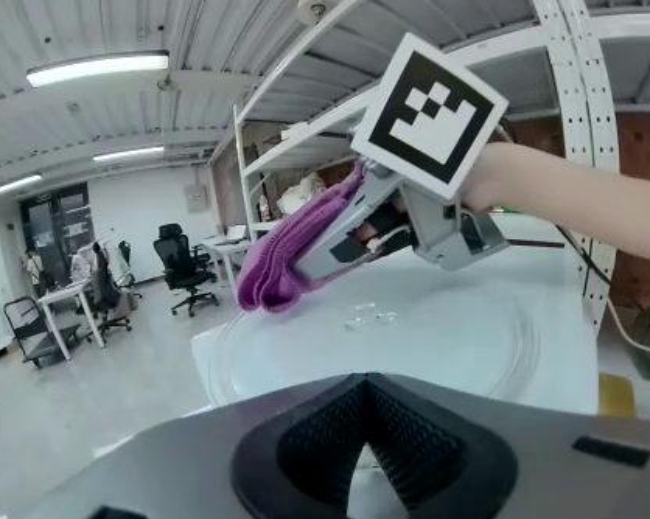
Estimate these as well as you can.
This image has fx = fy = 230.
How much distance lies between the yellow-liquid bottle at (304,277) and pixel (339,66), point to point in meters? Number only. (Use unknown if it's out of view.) unknown
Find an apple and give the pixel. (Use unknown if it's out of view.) unknown
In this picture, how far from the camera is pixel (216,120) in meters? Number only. 3.8
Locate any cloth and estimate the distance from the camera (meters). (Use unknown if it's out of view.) (282,264), 0.2 m
